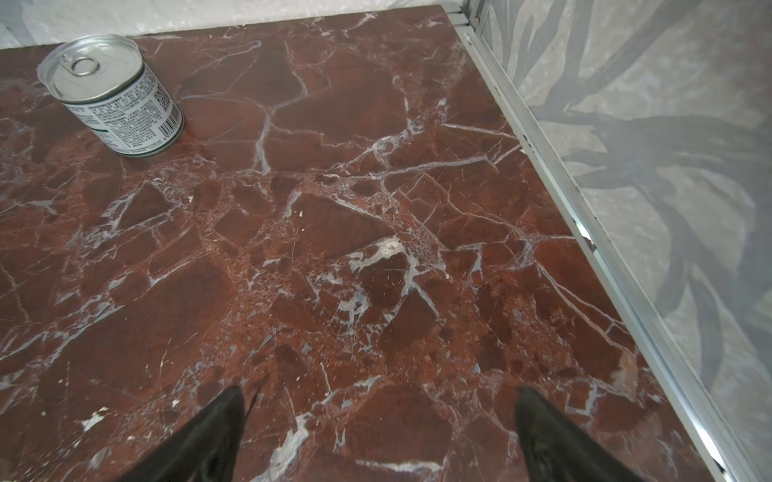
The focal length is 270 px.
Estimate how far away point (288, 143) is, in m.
0.283
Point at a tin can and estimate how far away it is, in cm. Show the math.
Pixel: (111, 93)
Endpoints: (86, 125), (145, 61)
Size in the image = √((145 - 86)² + (125 - 61)²) = 87 px
Real size ≈ 7.1 cm
Depth = focal length · real size / size in the image = 270 · 7.1 / 87 = 22.0 cm
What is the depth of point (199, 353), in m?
0.204
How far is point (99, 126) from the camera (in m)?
0.232
